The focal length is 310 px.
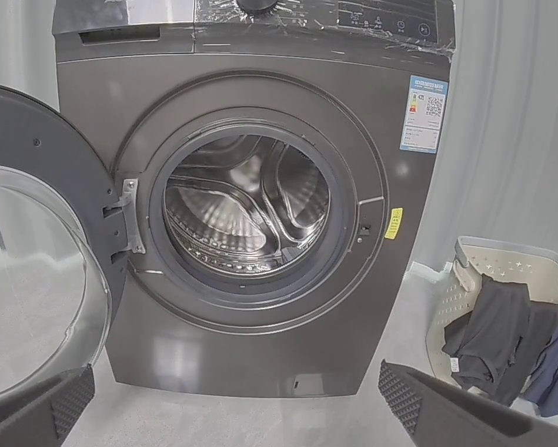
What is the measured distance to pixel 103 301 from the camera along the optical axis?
33.1 centimetres

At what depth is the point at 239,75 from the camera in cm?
38.9

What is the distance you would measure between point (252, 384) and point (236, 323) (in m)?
0.196

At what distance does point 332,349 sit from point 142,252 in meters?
0.428

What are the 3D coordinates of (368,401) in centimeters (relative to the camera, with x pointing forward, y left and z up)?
(71.1, -23.8, -44.8)

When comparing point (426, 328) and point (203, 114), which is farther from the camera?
point (426, 328)

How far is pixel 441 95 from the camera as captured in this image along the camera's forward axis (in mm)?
425

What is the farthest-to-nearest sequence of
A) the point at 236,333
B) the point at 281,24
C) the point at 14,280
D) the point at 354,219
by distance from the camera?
the point at 14,280 > the point at 236,333 > the point at 354,219 > the point at 281,24

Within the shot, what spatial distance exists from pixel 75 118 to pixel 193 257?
0.333 metres

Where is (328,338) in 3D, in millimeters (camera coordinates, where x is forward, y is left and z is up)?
(604, -105, -233)

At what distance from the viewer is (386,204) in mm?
493

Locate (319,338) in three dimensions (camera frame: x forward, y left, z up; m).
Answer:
(0.601, -0.085, -0.231)

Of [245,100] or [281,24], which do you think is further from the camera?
[245,100]

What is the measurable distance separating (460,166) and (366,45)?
94.5cm

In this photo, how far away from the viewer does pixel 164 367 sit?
611mm

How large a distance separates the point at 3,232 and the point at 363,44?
1.375 m

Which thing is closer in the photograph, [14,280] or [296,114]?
[296,114]

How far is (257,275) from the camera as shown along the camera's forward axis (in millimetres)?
597

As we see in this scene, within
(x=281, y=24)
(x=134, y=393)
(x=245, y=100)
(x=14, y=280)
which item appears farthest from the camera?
(x=14, y=280)

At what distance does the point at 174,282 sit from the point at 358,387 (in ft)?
1.685

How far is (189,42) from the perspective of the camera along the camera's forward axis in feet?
1.169

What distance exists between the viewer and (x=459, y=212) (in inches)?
46.09

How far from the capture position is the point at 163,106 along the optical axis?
39.6 centimetres
